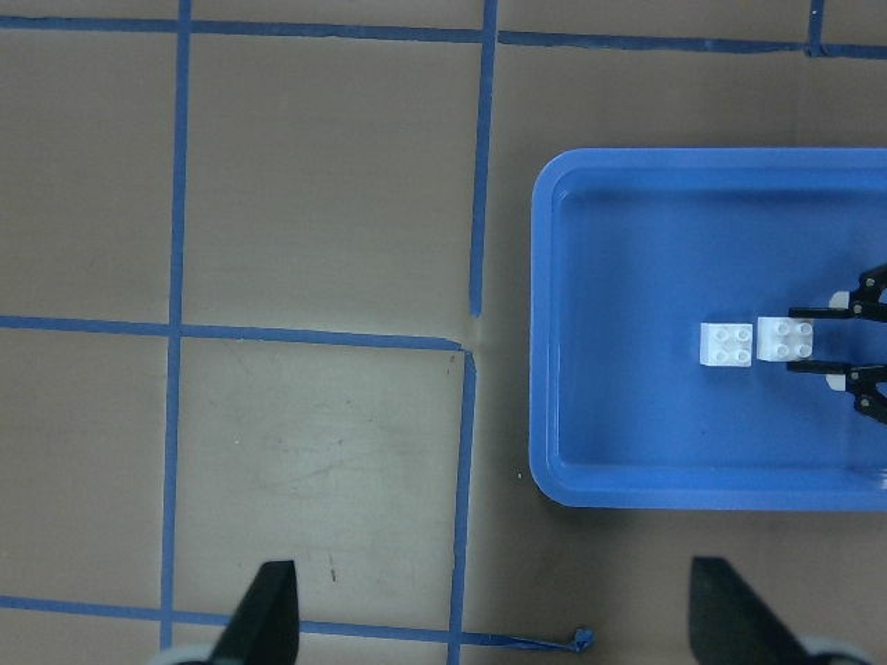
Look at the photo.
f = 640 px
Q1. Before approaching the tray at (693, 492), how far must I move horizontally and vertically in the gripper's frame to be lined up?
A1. Right 17.0 cm, down 9.6 cm.

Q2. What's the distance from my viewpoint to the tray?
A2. About 48.1 cm.

